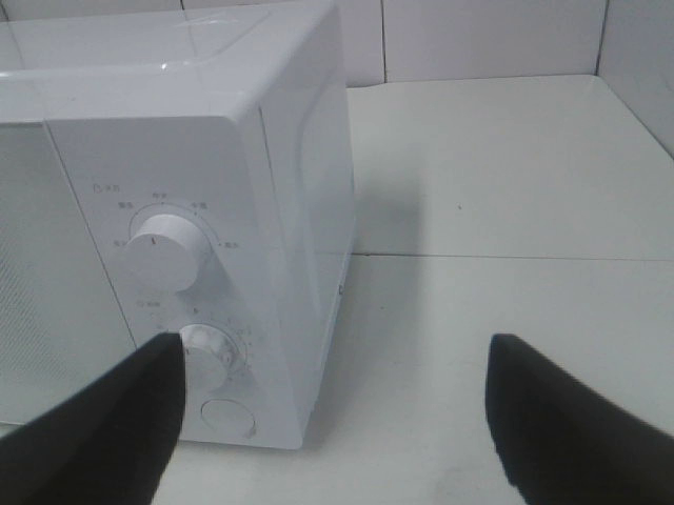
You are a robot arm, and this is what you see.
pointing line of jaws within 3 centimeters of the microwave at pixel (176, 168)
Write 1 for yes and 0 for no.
0

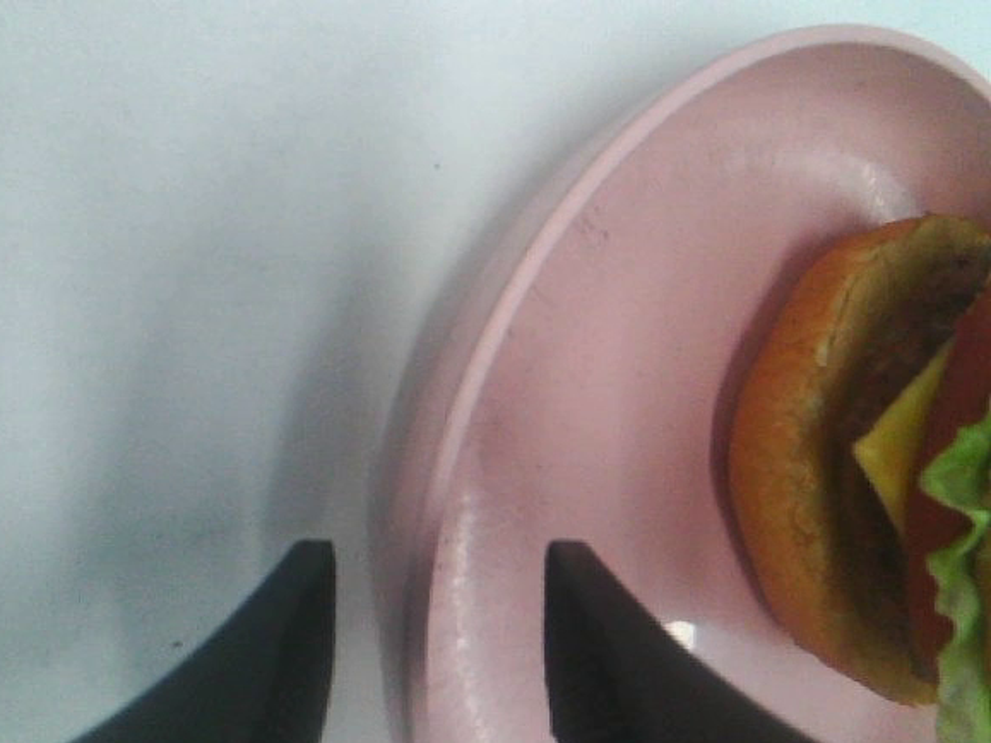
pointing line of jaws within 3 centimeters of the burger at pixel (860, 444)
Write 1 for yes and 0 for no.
0

